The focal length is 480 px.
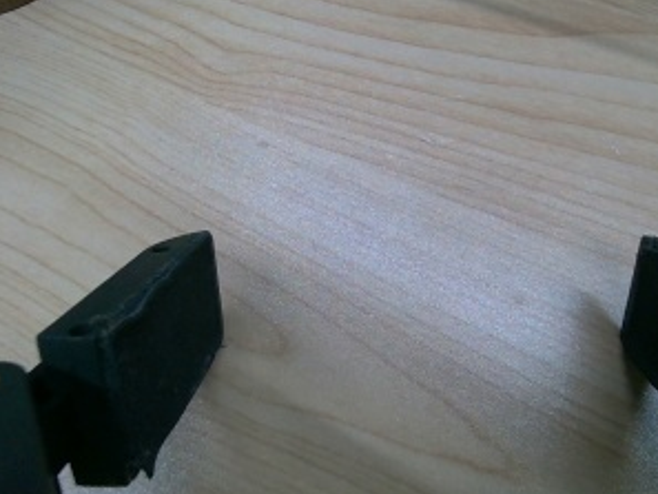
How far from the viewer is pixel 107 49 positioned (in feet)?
0.475

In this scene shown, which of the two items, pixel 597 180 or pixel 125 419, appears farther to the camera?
pixel 597 180

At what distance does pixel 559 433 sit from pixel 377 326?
1.60 inches

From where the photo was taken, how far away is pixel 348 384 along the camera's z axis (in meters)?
0.096

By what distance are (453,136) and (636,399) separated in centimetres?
7.3

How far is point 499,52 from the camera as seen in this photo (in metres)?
0.132

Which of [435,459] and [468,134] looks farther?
[468,134]

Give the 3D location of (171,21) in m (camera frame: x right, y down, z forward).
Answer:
(-0.046, -0.068, 0.148)

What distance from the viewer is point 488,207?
0.363ft

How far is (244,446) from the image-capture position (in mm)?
93

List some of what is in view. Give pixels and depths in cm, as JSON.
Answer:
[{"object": "desk", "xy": [410, 145], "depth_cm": 12.0}]

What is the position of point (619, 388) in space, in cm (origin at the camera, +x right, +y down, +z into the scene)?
(5.8, 2.8, 9.0)

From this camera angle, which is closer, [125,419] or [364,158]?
[125,419]

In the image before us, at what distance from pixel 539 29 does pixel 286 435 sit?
0.128 metres

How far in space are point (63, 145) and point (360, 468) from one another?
10.8 centimetres

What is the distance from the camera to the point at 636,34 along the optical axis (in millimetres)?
130

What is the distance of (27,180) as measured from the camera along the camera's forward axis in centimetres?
12.6

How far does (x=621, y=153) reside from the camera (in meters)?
0.114
